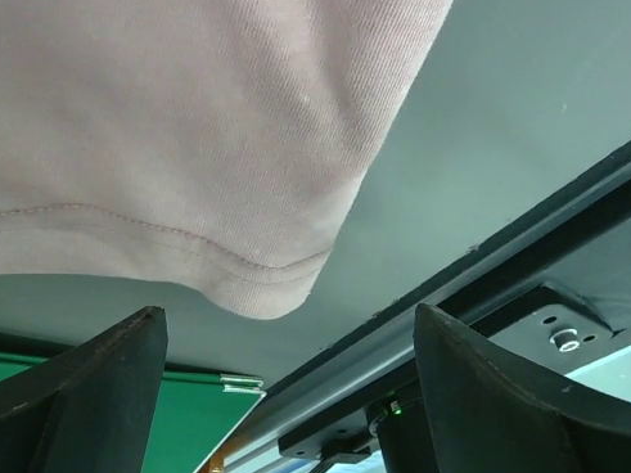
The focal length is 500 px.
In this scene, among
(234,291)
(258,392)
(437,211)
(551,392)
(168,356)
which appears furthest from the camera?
(258,392)

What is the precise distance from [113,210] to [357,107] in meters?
0.070

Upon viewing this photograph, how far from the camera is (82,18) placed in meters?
0.102

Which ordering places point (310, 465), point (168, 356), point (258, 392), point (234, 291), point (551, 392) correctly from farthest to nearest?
point (310, 465) → point (258, 392) → point (168, 356) → point (234, 291) → point (551, 392)

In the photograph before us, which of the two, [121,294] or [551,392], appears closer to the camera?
[551,392]

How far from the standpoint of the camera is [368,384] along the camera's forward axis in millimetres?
281

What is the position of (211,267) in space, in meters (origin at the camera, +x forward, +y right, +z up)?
(0.144, -0.030, -0.009)

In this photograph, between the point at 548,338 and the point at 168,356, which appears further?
the point at 548,338

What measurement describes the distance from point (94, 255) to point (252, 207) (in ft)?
0.164

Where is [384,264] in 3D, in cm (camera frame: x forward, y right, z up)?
(19.4, 2.6, -1.1)

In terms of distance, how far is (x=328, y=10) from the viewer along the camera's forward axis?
0.332 ft

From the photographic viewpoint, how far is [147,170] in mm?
125

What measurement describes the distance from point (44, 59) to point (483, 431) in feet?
0.394

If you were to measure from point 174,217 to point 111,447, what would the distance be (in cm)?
6.1

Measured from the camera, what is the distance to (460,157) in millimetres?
158

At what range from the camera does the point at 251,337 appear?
0.720 feet

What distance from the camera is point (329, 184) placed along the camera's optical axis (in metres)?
0.127

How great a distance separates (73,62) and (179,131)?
0.088 feet

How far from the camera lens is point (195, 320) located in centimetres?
20.1

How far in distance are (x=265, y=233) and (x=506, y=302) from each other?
0.146 m

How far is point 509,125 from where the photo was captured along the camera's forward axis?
0.152 metres

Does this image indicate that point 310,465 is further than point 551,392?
Yes

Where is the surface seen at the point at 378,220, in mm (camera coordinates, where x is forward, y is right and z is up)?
(174, 21, 5)
